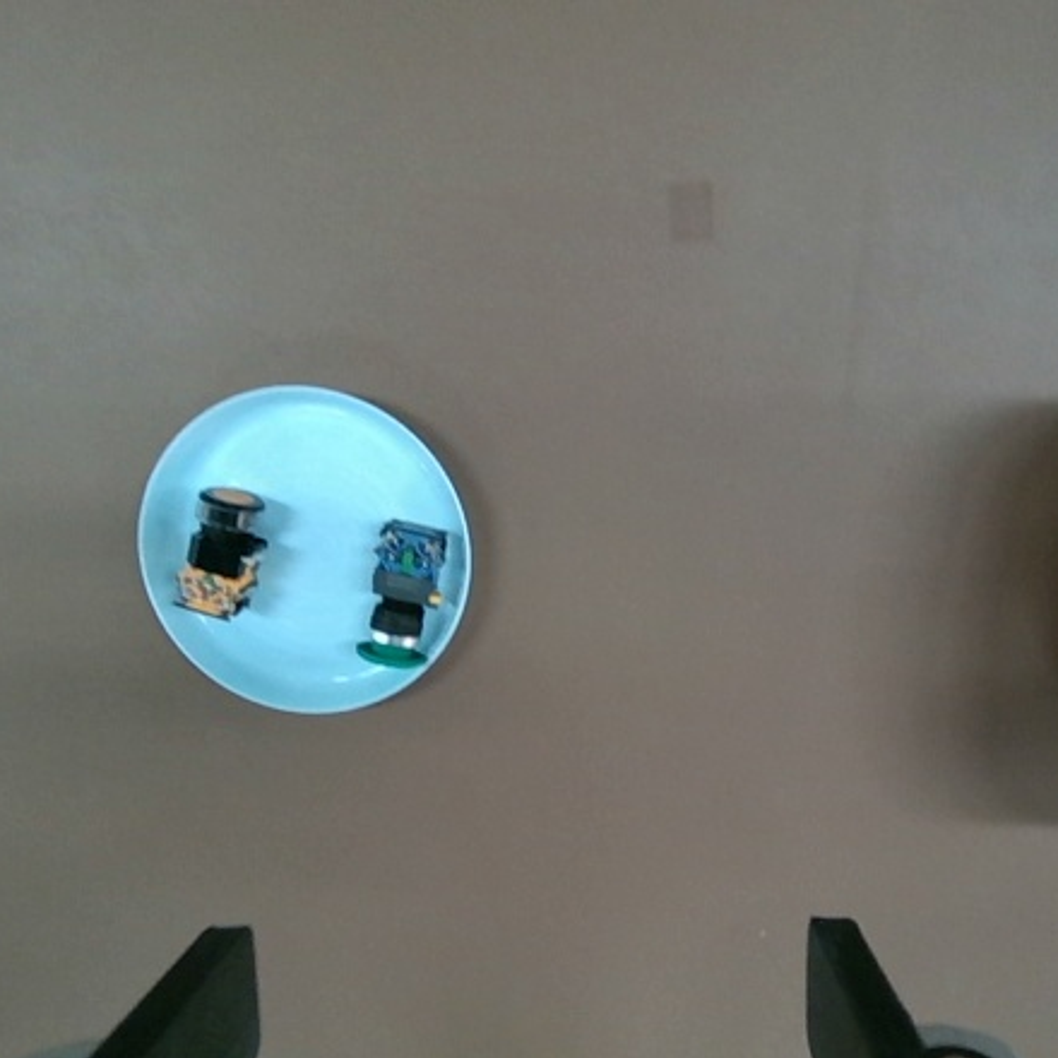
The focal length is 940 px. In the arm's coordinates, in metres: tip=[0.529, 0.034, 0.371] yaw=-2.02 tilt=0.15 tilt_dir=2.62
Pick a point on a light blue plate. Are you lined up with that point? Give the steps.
Light blue plate: at (335, 467)
Spot straight below the gripper: (585, 538)
Offset right in the image ≈ -0.139 m
Offset up in the image ≈ 0.043 m
Image right, in the arm's axes = (cos(yaw), sin(yaw)) = (cos(-2.02), sin(-2.02)) = (-0.434, -0.901)
Image up, in the arm's axes = (-sin(yaw), cos(yaw)) = (0.901, -0.434)
Move = offset right × image right + offset up × image up = -0.139 × (-0.434, -0.901) + 0.043 × (0.901, -0.434) = (0.099, 0.107) m
New position = tip + move = (0.529, 0.034) + (0.099, 0.107) = (0.628, 0.141) m
Distance to move = √(0.099² + 0.107²) = 0.146 m
Lined up (within 0.02 m)? 0.146 ≥ 0.02, so no
